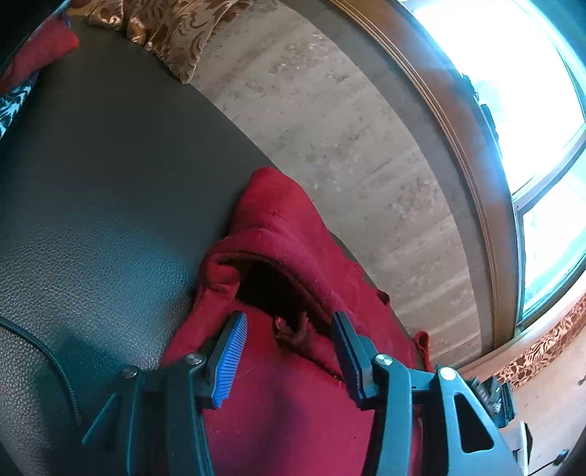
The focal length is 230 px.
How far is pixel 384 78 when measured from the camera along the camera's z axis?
283 mm

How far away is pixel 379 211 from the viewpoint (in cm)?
42.8

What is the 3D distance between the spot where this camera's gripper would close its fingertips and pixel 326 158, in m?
0.35

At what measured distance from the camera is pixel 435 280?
482mm

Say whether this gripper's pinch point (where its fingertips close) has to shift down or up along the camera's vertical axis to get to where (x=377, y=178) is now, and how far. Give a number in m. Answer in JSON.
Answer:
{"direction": "up", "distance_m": 0.180}

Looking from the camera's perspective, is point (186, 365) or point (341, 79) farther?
point (341, 79)

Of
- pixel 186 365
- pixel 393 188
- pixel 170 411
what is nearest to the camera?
pixel 170 411

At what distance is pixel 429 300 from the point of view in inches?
20.35

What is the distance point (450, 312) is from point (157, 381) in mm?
712

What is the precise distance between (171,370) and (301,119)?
422 millimetres

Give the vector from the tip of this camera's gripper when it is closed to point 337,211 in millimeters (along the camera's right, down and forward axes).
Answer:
(96, -121, 317)

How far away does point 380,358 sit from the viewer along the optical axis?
0.08 meters

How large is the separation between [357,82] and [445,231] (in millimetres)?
358

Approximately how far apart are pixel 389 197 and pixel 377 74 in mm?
244

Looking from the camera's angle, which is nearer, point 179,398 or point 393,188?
point 179,398

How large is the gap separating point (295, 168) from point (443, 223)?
1.108 feet

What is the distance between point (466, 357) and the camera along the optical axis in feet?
2.01

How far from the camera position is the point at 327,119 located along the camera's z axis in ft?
1.16

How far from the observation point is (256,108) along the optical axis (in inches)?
14.34

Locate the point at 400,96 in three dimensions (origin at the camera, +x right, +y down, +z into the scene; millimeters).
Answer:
(197, -282, 295)

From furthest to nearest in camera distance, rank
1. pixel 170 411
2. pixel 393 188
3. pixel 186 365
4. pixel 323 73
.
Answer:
pixel 393 188 → pixel 323 73 → pixel 186 365 → pixel 170 411

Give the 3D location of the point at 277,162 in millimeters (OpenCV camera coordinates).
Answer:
(-28, -179, 417)

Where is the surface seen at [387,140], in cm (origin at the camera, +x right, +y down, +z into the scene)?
(17.8, -20.8, 34.8)

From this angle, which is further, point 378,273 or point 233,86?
point 378,273

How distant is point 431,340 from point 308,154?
2.206 feet

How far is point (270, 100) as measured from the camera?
352mm

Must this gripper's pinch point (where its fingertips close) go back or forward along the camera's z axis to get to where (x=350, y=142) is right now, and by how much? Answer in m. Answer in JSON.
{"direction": "forward", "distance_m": 0.238}
